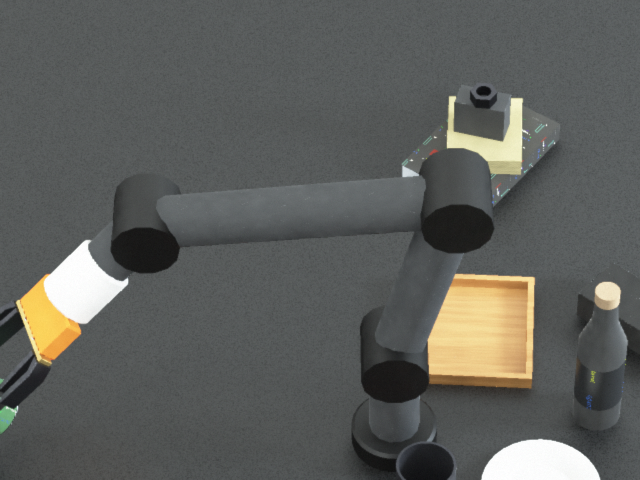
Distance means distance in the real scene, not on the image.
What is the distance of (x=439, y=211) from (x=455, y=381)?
47.7 cm

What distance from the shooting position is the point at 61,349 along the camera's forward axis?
2.96 m

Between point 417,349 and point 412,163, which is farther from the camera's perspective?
point 412,163

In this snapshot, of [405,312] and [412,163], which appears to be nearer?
[405,312]

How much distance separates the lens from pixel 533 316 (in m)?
3.21

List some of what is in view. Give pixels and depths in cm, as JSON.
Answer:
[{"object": "nut", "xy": [482, 100], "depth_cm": 332.6}, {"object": "tray", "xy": [484, 333], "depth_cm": 321.1}]

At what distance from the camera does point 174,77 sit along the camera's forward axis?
11.668ft

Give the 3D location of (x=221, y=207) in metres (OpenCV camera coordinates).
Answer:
(-0.114, -0.038, 2.863)

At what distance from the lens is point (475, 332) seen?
126.48 inches

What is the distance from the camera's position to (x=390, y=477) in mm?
3059

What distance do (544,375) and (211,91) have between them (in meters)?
0.70

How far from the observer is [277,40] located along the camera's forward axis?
3606mm

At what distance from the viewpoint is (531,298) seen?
322.9cm

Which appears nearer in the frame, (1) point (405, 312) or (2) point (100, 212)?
(1) point (405, 312)

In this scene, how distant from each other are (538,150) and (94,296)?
2.519 ft

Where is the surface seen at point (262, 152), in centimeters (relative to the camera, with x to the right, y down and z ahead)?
(-8.0, -12.3, 344.9)

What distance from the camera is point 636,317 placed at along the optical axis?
317.0cm
